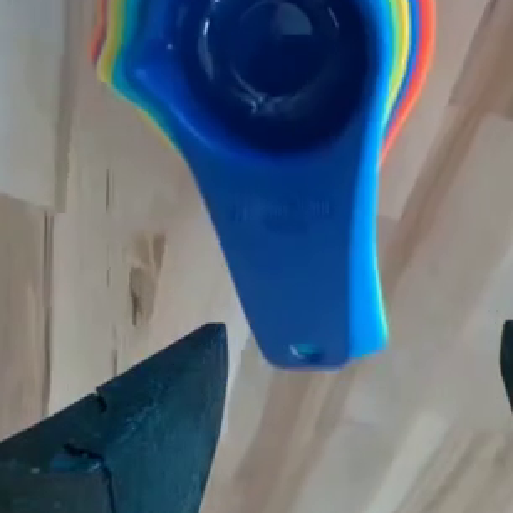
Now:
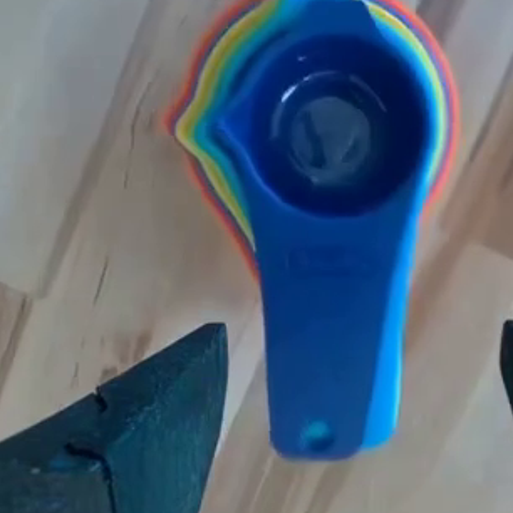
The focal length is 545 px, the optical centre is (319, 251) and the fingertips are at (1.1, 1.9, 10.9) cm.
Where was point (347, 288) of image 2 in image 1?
[306, 231]
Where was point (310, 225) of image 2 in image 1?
[255, 173]
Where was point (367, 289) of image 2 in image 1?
[327, 229]
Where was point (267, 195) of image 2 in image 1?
[202, 144]
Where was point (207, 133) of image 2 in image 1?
[124, 80]
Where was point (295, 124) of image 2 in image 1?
[235, 39]
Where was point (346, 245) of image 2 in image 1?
[297, 190]
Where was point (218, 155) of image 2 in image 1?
[143, 102]
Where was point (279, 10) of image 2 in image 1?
out of view
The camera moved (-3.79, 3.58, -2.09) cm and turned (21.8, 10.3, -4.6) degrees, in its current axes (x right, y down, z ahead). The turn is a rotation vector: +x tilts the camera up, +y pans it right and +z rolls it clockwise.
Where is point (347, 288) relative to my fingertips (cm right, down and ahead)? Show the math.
Same point in image 1: (306, 231)
Lens distortion: small
Corrected for the turn = (306, 231) rotated by (-21.8, -10.3, 4.6) degrees = (194, 443)
Disparity in y = 443 - 288 = 155 px
Pixels from centre = 443 - 251 = 192 px
Depth = (focal length * move down - pixels from centre * move ahead) / disparity = (545 * 3.58 - 192 * (-2.09)) / 155 = (1951.1 - (-401.28)) / 155 = 2352.38 / 155 = 15.2 cm
Right of the camera = (x - centre x) * depth / focal length = (347 - 319) * 15.2 / 545 = 0.8 cm
Down from the camera = (y - centre y) * depth / focal length = (288 - 251) * 15.2 / 545 = 1.0 cm
From the fingertips = (right, down, depth) - fingertips = (0.8, 1.0, 15.2) - (1.1, 1.9, 10.9) = (-0.3, -0.9, 4.3) cm
Between the fingers? no
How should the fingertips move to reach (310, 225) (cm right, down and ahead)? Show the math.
Same point in image 1: (255, 173)
Lens distortion: small
Corrected for the turn = (255, 173) rotated by (-21.8, -10.3, 4.6) degrees = (148, 375)
Disparity in x = 148 - 310 = -162 px
Pixels from centre = 148 - 319 = -171 px
Depth = (focal length * move right - pixels from centre * move ahead) / disparity = (545 * (-3.79) - (-171) * (-2.09)) / (-162) = (-2065.55 - 357.39) / (-162) = -2422.94 / (-162) = 15.0 cm
Right of the camera = (x - centre x) * depth / focal length = (310 - 319) * 15.0 / 545 = -0.2 cm
Down from the camera = (y - centre y) * depth / focal length = (225 - 251) * 15.0 / 545 = -0.7 cm
From the fingertips = (right, down, depth) - fingertips = (-0.2, -0.7, 15.0) - (1.1, 1.9, 10.9) = (-1.3, -2.6, 4.1) cm
Between the fingers? no
